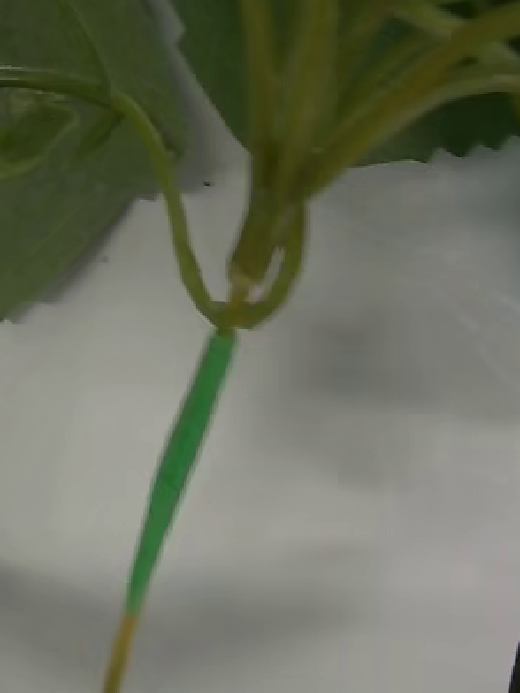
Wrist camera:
1. Find the depth of the spot at [310, 672].
A. 4.7 centimeters
B. 14.5 centimeters
C. 25.4 centimeters
D. 8.3 centimeters
B
2. Could you tell me how far apart the spot at [402, 370] and the spot at [469, 478] really are?
A. 2.5 centimeters
B. 4.7 centimeters
C. 8.6 centimeters
D. 1.4 centimeters
A
3. Estimate the distance that separates the spot at [137, 50] and the spot at [310, 672].
A. 7.3 centimeters
B. 12.2 centimeters
B
4. The spot at [198, 320] vs the spot at [55, 20]: is the first one nearer the camera?
A. Yes
B. No
B
5. Say whether the spot at [402, 370] sits closer to the lens than the spot at [137, 50] does.
A. No
B. Yes
A
